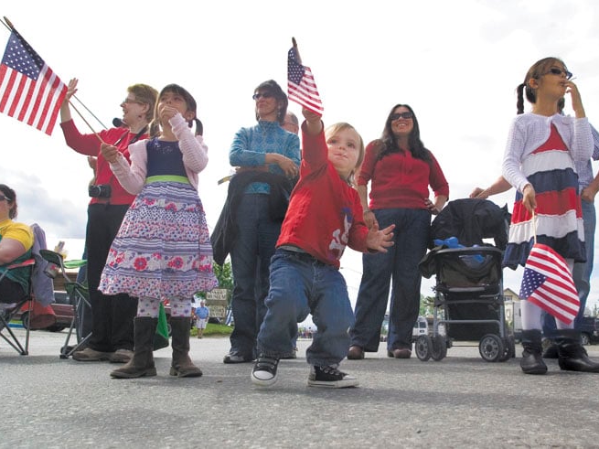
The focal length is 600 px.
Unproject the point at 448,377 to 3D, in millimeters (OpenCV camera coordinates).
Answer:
(822, 842, 3323)

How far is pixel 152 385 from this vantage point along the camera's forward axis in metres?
2.95

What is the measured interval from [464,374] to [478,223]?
2.40 m

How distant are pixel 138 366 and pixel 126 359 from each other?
0.98 meters

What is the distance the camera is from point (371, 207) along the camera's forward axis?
530 centimetres

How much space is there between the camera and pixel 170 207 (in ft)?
11.5

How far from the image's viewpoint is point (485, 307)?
5.80 m

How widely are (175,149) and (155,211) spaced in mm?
417

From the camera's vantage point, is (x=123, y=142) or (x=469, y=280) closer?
(x=123, y=142)

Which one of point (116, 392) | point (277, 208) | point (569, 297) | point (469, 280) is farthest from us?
point (469, 280)

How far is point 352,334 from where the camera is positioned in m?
5.17

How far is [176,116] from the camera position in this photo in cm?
340

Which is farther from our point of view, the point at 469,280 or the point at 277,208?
the point at 469,280

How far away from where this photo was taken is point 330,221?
3.12 metres

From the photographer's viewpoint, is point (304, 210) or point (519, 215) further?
point (519, 215)

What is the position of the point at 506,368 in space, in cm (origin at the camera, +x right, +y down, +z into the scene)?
(136, 95, 397)

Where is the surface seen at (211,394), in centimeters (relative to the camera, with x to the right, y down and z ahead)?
(-38, 73, 260)

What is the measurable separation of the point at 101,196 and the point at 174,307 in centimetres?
135

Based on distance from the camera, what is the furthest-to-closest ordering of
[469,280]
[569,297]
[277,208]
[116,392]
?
[469,280] → [277,208] → [569,297] → [116,392]

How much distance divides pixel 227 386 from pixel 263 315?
1.80 m

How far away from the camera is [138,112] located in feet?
14.8

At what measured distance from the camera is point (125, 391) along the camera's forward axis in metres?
2.70

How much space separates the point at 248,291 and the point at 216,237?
19.2 inches
